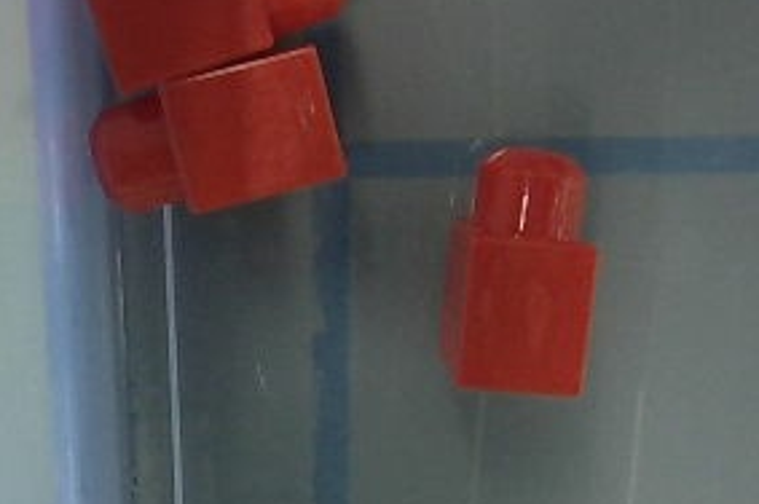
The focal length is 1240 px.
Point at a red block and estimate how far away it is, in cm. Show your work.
Position in the image: (518, 293)
Endpoints: (509, 393), (535, 151)
Size in the image = sqrt((535 - 509)**2 + (393 - 151)**2) = 243 px
Real size ~ 5.9 cm
Distance from the camera = focal length * real size / size in the image = 1240 * 5.9 / 243 = 30.1 cm
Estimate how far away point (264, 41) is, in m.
0.280
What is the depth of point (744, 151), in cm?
32.8
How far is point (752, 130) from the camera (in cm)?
32.7
